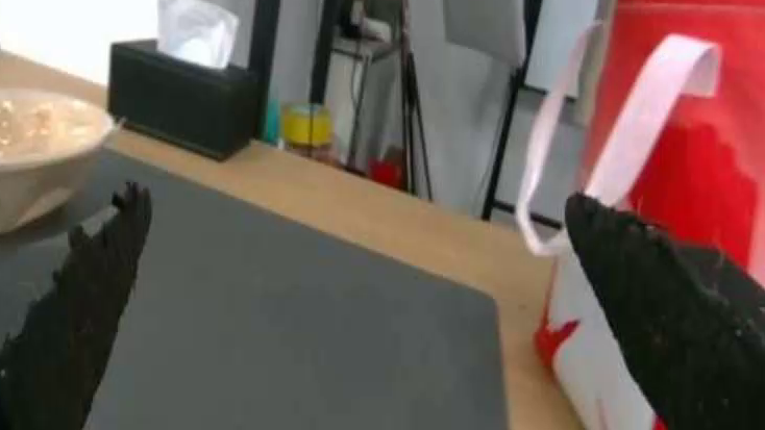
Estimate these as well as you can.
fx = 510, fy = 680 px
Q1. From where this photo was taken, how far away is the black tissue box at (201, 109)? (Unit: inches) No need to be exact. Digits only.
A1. 30

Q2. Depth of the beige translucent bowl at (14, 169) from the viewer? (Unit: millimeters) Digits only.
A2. 419

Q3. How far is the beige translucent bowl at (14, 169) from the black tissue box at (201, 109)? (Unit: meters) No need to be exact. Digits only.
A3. 0.37

